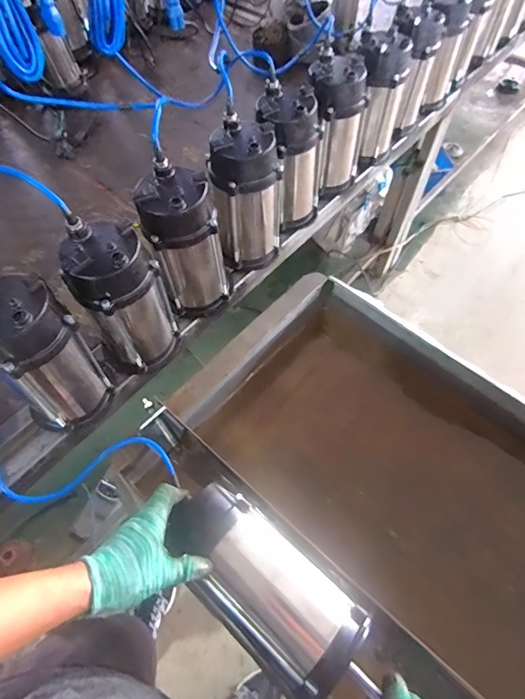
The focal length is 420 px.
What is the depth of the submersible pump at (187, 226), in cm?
73.3
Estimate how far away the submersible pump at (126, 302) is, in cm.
67.4
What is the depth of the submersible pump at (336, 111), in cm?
90.6
